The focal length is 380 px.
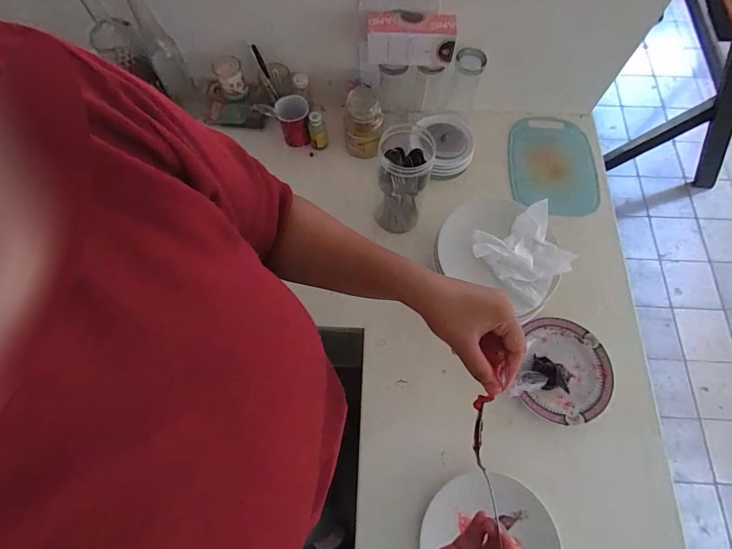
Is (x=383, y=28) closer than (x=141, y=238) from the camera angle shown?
No

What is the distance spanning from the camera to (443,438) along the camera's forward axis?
0.627 meters

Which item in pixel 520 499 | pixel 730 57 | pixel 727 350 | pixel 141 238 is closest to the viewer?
pixel 141 238

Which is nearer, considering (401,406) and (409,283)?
(409,283)

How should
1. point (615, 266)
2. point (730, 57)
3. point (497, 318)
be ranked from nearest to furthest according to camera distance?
1. point (497, 318)
2. point (615, 266)
3. point (730, 57)

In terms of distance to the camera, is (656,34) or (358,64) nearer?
(358,64)

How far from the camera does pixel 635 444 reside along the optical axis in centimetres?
63.1

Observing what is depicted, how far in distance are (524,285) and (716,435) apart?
1.273 metres

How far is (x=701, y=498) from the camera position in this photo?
122.6cm

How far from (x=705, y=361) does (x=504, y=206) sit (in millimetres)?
1293

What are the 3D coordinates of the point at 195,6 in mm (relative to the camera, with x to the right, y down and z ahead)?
(-294, -461, 657)

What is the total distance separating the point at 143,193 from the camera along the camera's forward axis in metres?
0.211

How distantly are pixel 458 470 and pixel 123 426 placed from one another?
54.5 centimetres

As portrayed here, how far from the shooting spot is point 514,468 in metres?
0.620

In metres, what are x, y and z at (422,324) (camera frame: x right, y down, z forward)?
(0.099, 0.087, 0.662)

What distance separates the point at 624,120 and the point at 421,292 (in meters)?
1.984

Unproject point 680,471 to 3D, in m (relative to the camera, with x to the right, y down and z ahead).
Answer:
(1.040, 0.651, 1.255)

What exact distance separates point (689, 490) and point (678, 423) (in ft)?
0.666

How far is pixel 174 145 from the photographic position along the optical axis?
0.776 ft

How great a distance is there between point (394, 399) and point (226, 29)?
73.0cm

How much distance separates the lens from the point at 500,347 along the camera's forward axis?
0.362 metres

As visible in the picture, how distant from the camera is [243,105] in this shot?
772 mm

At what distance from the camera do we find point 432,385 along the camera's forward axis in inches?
25.60
